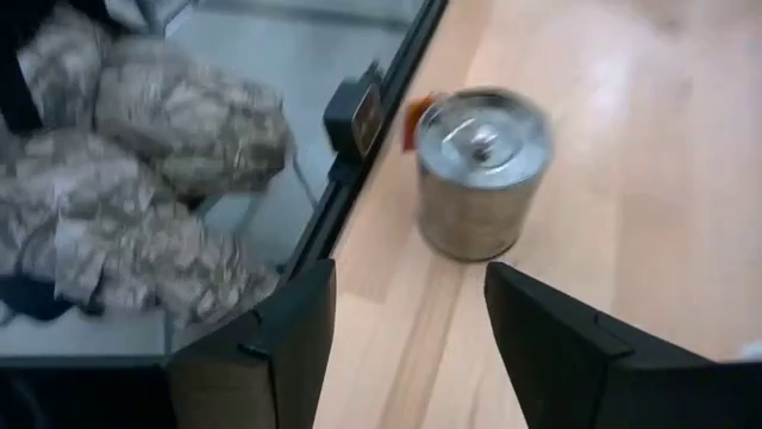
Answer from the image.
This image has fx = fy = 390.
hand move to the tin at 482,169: 44 millimeters to the right, 5 millimeters up and 105 millimeters forward
